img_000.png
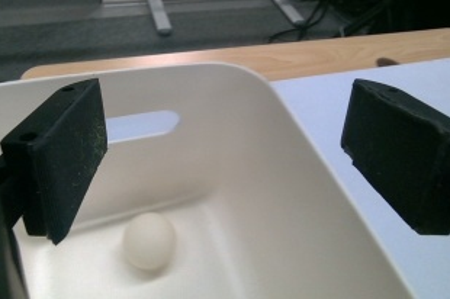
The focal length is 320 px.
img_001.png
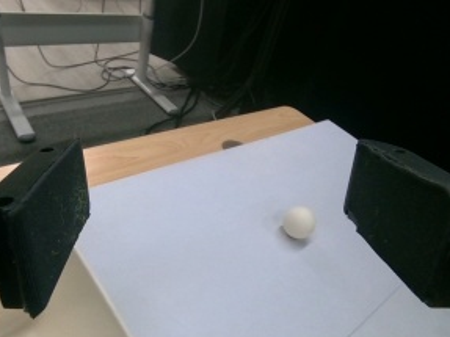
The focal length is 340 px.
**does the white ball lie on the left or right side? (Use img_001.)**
right

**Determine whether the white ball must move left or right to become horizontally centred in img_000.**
right

